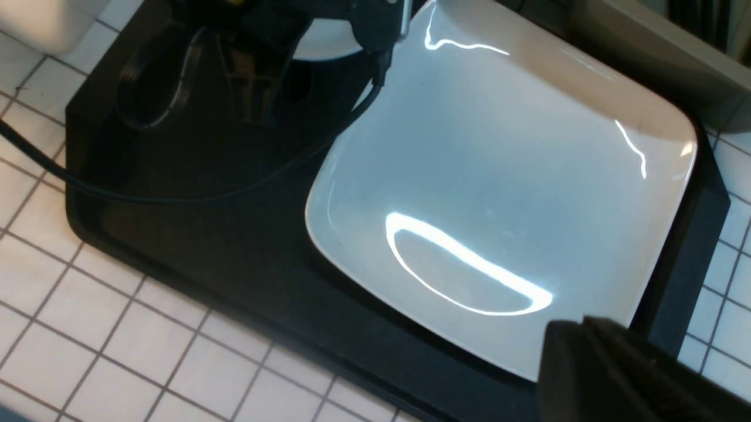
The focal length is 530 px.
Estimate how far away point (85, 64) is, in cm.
38.4
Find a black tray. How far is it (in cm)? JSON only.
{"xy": [227, 249], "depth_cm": 36.7}
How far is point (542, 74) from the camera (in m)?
0.42
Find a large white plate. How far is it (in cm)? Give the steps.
Pixel: (496, 194)
Edges: (367, 111), (650, 274)
Size in the image = √((650 - 367)² + (274 - 111)²) = 327 px
Real size ≈ 24.0 cm
Depth = focal length · real size / size in the image = 530 · 24.0 / 327 = 38.9 cm
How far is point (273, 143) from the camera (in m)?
0.39
